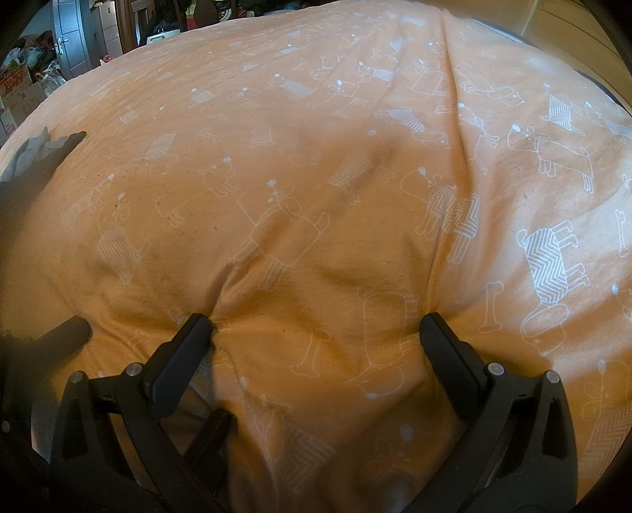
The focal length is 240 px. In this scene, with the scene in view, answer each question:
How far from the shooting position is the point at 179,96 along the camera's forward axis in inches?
9.67

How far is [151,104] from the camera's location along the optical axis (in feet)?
0.801

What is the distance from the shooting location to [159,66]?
38.7 centimetres
